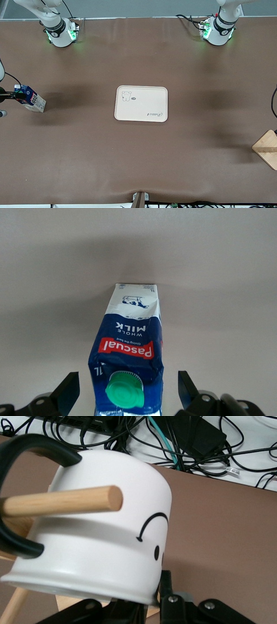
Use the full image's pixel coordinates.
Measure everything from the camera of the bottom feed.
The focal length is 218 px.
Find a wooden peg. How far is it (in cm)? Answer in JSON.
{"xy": [61, 502], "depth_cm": 8.4}
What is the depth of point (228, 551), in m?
0.405
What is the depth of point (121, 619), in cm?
9.5
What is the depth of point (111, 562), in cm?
10.9
